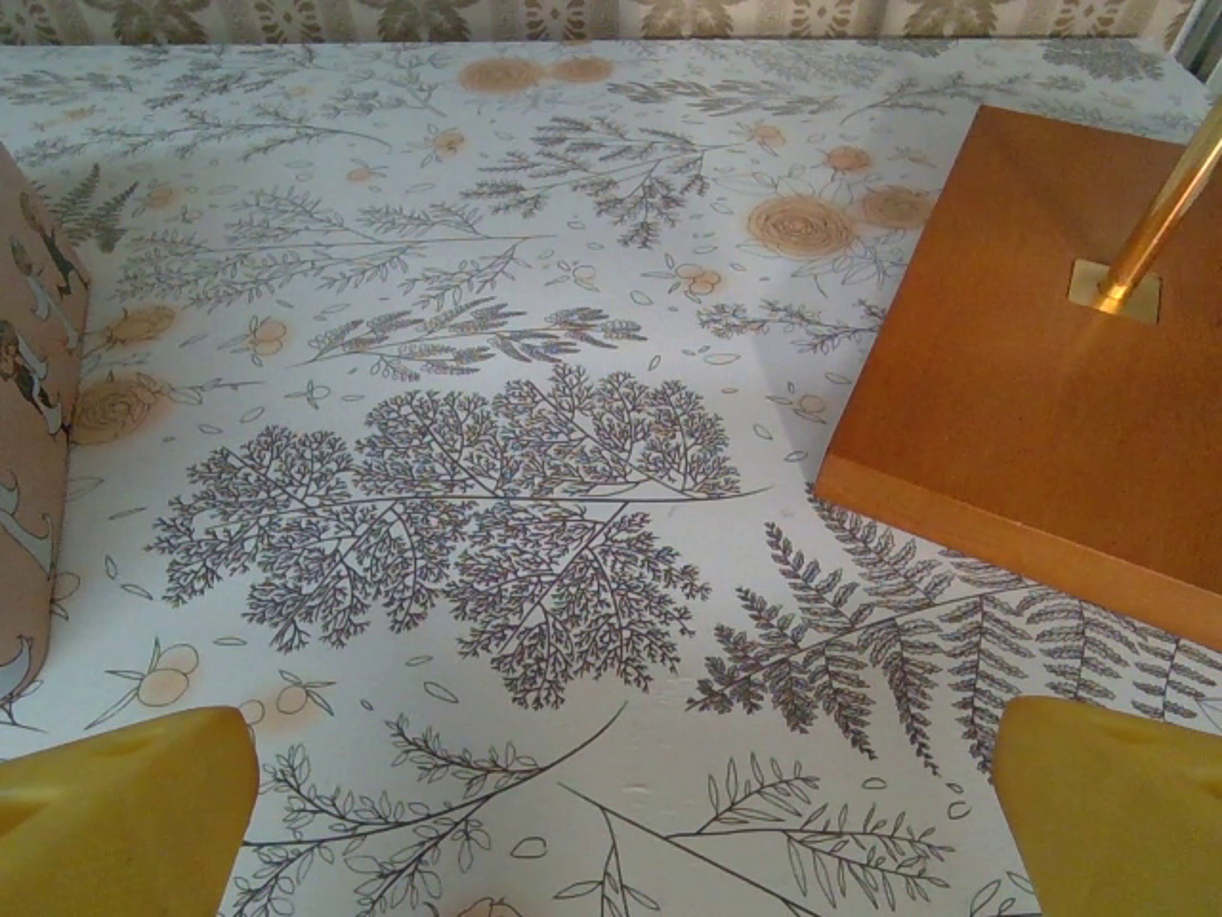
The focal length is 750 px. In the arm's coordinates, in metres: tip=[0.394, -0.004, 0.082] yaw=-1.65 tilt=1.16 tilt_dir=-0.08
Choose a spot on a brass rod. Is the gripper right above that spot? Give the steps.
Brass rod: at (1186, 182)
Spot straight below the gripper: (627, 873)
Offset right in the picture ≈ 0.154 m
Offset up in the picture ≈ 0.151 m
Picture right, in the arm's axes = (cos(yaw), sin(yaw)) = (cos(-1.65), sin(-1.65)) = (-0.079, -0.997)
Picture up, in the arm's axes = (-sin(yaw), cos(yaw)) = (0.997, -0.079)
Move = offset right × picture right + offset up × picture up = 0.154 × (-0.079, -0.997) + 0.151 × (0.997, -0.079) = (0.138, -0.165) m
New position = tip + move = (0.394, -0.004) + (0.138, -0.165) = (0.532, -0.169) m
Length of the move = √(0.138² + (-0.165)²) = 0.215 m
Lined up (within 0.02 m)? 0.215 ≥ 0.02, so no
